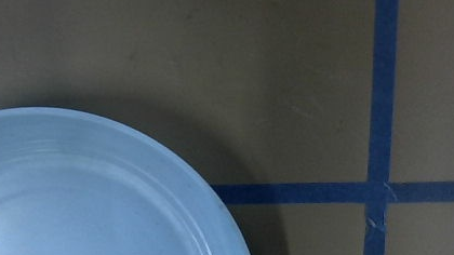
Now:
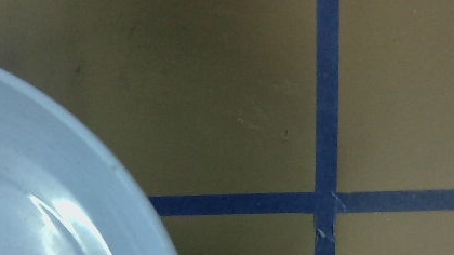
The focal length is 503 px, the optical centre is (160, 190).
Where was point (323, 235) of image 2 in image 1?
[374, 224]
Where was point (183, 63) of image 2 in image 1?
[239, 51]
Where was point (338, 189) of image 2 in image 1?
[390, 179]
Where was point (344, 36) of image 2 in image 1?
[402, 26]
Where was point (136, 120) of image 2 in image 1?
[190, 108]
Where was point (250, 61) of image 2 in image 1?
[306, 50]
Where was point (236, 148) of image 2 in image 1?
[289, 137]
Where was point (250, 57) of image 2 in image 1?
[306, 47]
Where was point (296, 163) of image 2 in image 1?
[349, 153]
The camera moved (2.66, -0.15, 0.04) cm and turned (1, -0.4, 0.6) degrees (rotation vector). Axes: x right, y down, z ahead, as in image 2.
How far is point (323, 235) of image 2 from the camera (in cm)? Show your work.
Same point in image 1: (374, 224)
Lens distortion: small
Without the rotation = (374, 224) rotated by (-1, 0.4, -0.6) degrees = (379, 231)
Shift in x = 379 - 323 = 56 px
Pixels from centre = 379 - 160 = 219 px
Depth = (focal length * move right - pixels from centre * move ahead) / shift = (503 * 2.66 - 219 * 0.04) / 56 = (1337.98 - 8.76) / 56 = 1329.22 / 56 = 23.7 cm
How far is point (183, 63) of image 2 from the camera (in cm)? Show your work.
Same point in image 1: (239, 51)
Lens distortion: small
Without the rotation = (239, 51) rotated by (-1, 0.4, -0.6) degrees = (241, 59)
Shift in x = 241 - 183 = 58 px
Pixels from centre = 241 - 160 = 81 px
Depth = (focal length * move right - pixels from centre * move ahead) / shift = (503 * 2.66 - 81 * 0.04) / 58 = (1337.98 - 3.24) / 58 = 1334.74 / 58 = 23.0 cm
